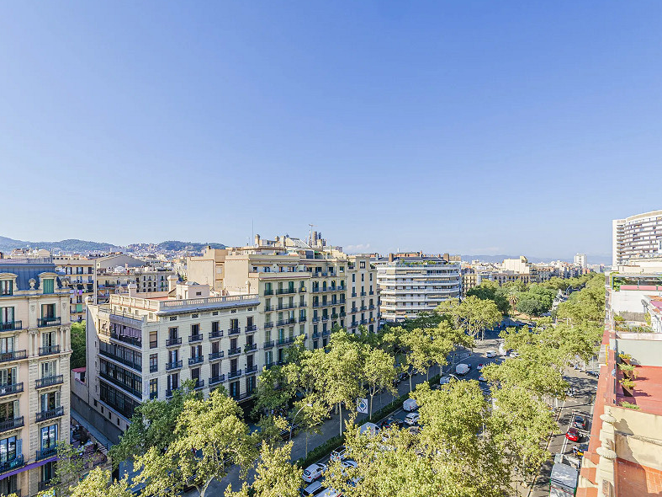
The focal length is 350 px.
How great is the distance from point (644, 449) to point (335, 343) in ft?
112

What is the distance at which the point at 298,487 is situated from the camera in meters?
21.5

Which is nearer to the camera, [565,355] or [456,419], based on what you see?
[456,419]

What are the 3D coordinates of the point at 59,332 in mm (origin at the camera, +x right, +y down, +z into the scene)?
(-25277, 7857, 32494)

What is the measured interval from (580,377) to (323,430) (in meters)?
46.0

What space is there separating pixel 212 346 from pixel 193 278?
21.9 meters

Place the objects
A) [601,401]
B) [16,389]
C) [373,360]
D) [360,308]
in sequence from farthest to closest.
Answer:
[360,308] > [373,360] > [16,389] > [601,401]

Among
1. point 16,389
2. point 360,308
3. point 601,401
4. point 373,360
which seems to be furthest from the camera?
point 360,308

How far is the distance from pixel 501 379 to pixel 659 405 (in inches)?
646

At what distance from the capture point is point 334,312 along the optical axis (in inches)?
2451

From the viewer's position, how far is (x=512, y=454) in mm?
29051

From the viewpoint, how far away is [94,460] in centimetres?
3074

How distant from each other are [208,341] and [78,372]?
85.4 ft

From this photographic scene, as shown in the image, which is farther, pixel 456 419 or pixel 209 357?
pixel 209 357

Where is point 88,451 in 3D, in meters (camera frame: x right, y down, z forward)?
(-25.08, 21.10, 36.15)

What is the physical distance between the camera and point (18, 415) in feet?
97.9

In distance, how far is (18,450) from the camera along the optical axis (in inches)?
1166

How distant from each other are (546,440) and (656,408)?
26.2 feet

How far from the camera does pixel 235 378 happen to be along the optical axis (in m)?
45.9

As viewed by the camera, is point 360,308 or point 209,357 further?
point 360,308

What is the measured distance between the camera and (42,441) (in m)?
31.0

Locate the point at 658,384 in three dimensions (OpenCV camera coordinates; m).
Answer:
(26.71, 11.15, 28.48)

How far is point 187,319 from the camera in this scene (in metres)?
41.5
